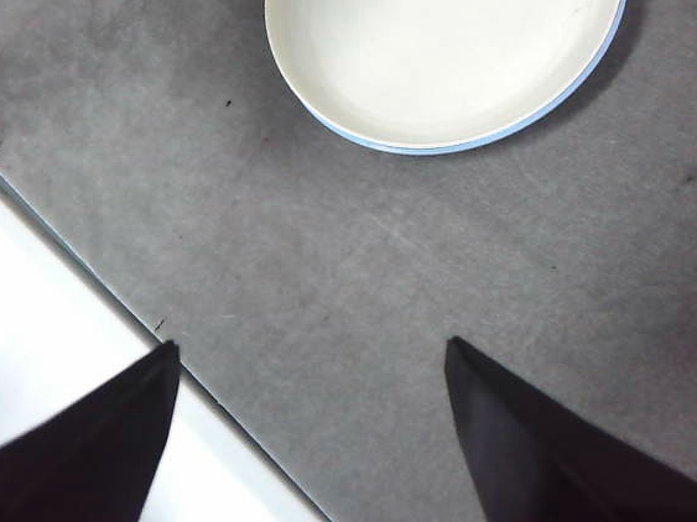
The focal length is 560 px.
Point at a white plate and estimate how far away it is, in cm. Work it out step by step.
Location: (442, 27)
Edge pixels: (269, 42), (610, 42)
Size in pixels = 610 - 269 = 341 px
Actual size ≈ 19.4 cm
Depth = focal length * actual size / size in pixels = 560 * 19.4 / 341 = 31.9 cm
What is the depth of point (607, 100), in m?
0.30
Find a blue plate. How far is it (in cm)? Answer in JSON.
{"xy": [487, 137], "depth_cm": 30.6}
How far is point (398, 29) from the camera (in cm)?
35.1
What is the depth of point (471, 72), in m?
0.33
